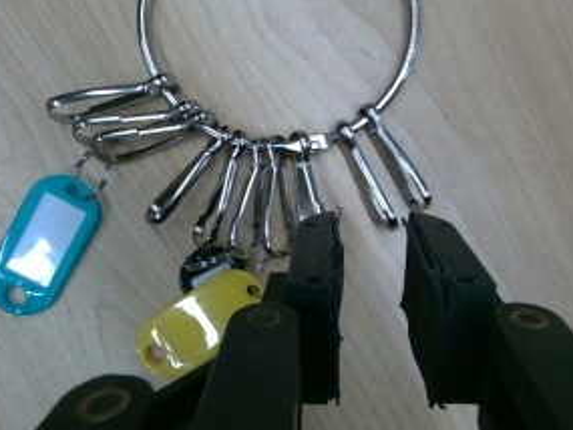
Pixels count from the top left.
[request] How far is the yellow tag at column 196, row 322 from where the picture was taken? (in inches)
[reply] Around 5.4 inches.
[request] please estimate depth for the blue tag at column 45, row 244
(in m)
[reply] That's 0.134 metres.
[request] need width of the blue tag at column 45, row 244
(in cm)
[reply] Around 2.2 centimetres across.
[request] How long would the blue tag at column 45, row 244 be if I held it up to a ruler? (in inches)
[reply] About 1.9 inches.
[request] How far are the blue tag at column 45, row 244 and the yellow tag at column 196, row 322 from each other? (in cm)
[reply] I get 5.2 centimetres.
